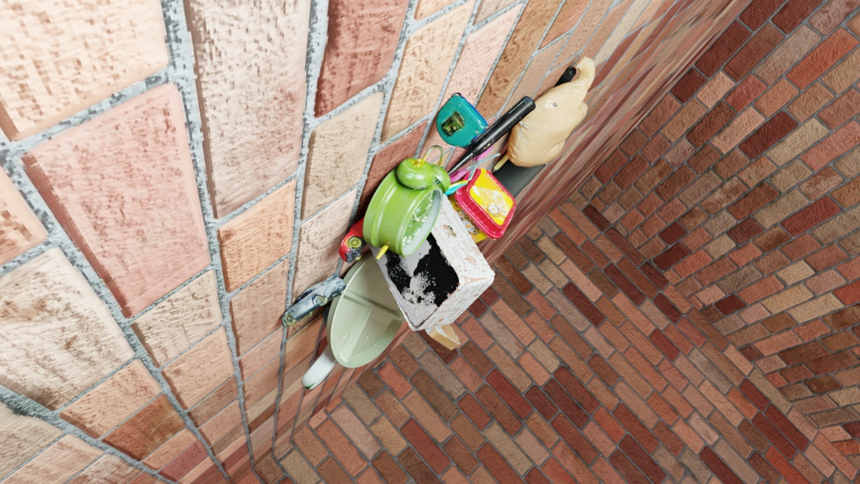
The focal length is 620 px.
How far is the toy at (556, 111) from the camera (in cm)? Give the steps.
Opposite edges: (594, 63), (511, 163)
Actual size ~ 22.3 cm
Size in the image = sqrt((594 - 511)**2 + (163 - 63)**2) = 130 px
Distance = focal length * actual size / size in the image = 620 * 22.3 / 130 = 106.4 cm
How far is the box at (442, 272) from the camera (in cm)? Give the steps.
Opposite edges: (388, 251), (453, 349)
Actual size ~ 18.3 cm
Size in the image = sqrt((453 - 388)**2 + (349 - 251)**2) = 118 px
Distance = focal length * actual size / size in the image = 620 * 18.3 / 118 = 96.2 cm
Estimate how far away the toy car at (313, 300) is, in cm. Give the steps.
Opposite edges: (281, 318), (343, 280)
Actual size ~ 11.0 cm
Size in the image = sqrt((343 - 281)**2 + (318 - 280)**2) = 73 px
Distance = focal length * actual size / size in the image = 620 * 11.0 / 73 = 93.4 cm
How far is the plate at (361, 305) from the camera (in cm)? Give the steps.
Opposite edges: (345, 275), (382, 352)
Actual size ~ 15.0 cm
Size in the image = sqrt((382 - 345)**2 + (352 - 275)**2) = 85 px
Distance = focal length * actual size / size in the image = 620 * 15.0 / 85 = 109.4 cm
